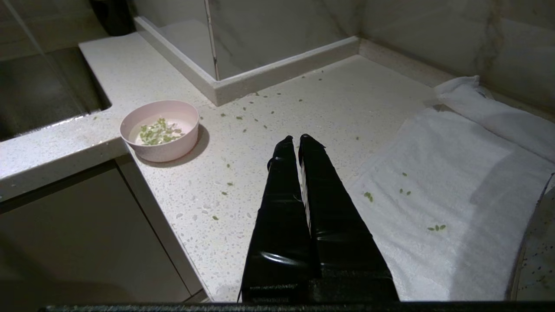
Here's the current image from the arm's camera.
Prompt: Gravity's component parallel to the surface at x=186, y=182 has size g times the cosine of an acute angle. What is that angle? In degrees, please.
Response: 90

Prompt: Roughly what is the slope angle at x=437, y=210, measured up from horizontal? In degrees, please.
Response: 4

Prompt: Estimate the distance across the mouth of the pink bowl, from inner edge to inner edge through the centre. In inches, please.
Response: 4.5

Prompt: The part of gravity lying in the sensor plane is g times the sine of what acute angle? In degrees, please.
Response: 45

